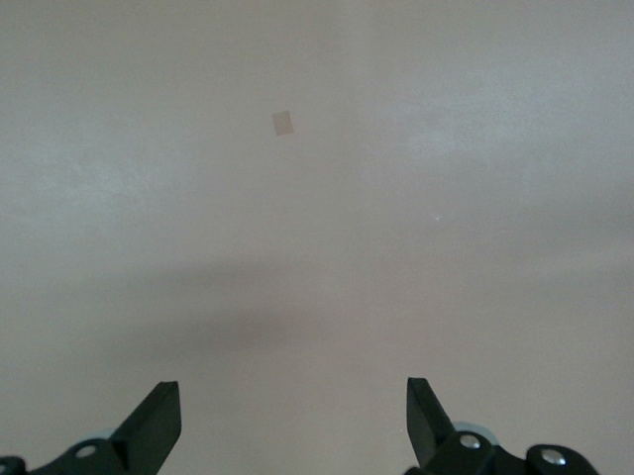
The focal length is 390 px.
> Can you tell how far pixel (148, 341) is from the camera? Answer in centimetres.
56.4 cm.
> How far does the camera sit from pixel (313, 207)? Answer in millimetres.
526 mm.
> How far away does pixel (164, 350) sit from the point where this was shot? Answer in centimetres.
56.5 cm.
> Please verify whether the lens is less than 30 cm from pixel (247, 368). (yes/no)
No.
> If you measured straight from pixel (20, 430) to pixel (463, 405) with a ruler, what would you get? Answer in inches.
26.6 in.
